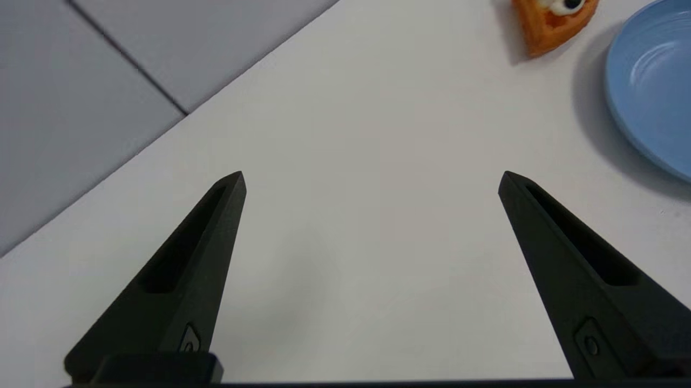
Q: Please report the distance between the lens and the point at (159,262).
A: roughly 8.2 centimeters
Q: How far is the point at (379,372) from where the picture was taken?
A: roughly 27.5 centimeters
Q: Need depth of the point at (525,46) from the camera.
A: roughly 34.8 centimeters
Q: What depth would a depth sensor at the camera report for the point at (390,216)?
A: roughly 31.1 centimeters
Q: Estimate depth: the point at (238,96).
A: roughly 36.7 centimeters
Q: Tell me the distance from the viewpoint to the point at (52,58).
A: roughly 25.0 centimeters
